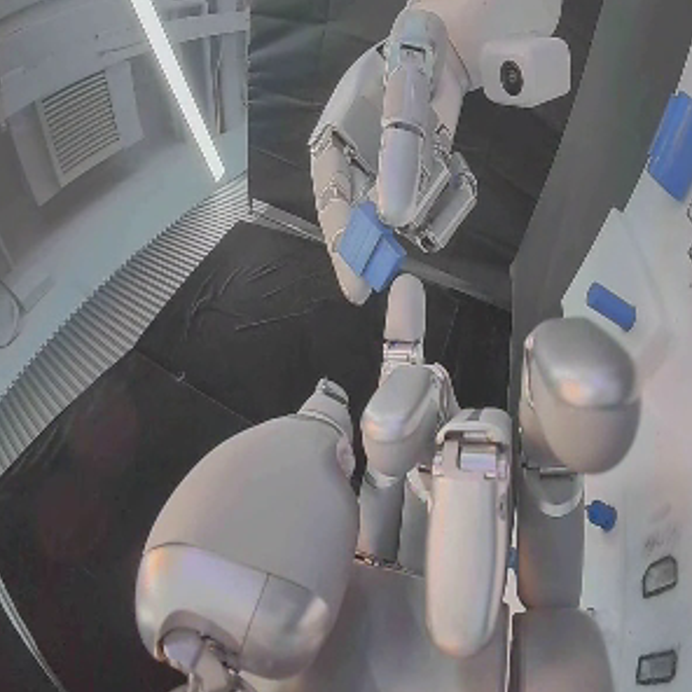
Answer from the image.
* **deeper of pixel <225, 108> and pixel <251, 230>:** pixel <225, 108>
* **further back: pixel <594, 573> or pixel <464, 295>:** pixel <464, 295>
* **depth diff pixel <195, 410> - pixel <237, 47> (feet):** -4.1
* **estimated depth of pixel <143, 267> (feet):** 5.1
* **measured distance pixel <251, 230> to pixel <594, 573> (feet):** 5.7
